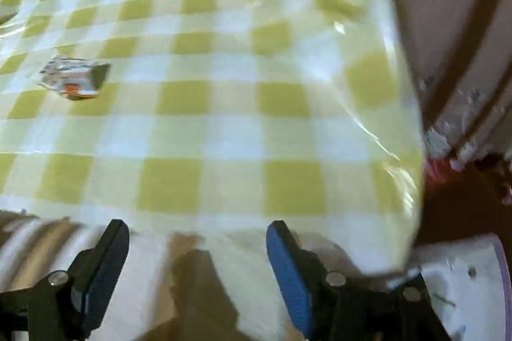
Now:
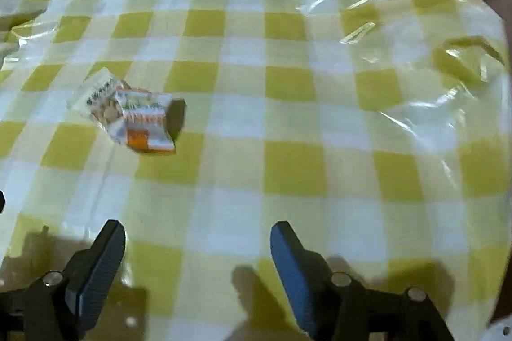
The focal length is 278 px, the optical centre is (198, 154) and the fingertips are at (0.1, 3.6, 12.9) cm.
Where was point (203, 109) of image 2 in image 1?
[124, 68]
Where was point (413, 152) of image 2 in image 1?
[302, 80]
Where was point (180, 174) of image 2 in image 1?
[98, 110]
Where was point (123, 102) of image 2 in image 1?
[62, 66]
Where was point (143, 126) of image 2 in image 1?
[75, 81]
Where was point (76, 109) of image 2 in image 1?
[33, 78]
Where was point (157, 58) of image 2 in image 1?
[97, 39]
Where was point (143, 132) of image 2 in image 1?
[75, 85]
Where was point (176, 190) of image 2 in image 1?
[95, 120]
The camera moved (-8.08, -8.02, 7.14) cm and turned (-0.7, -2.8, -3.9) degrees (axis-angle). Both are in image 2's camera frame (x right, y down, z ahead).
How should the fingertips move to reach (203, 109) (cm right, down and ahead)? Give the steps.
Match in image 1: (124, 68)
Lens distortion: too large to triangulate
Estimated depth ≈ 28.0 cm
Right of the camera = (x - centre x) × depth / focal length = (203 - 198) × 28.0 / 278 = 0.5 cm
Down from the camera = (y - centre y) × depth / focal length = (109 - 154) × 28.0 / 278 = -4.5 cm
Offset = (right, down, depth) - fingertips = (0.5, -4.5, 28.0) - (0.1, 3.6, 12.9) = (0.4, -8.1, 15.1) cm
Is that point where the fingertips would close? no
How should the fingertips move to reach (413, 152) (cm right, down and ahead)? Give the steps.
Match in image 1: (302, 80)
Lens distortion: too large to triangulate
Estimated depth ≈ 22.7 cm
Right of the camera ≈ 22.6 cm
Down from the camera ≈ -0.2 cm
Offset = (right, down, depth) - fingertips = (22.6, -0.2, 22.7) - (0.1, 3.6, 12.9) = (22.5, -3.8, 9.8) cm
Is that point where the fingertips would close? no
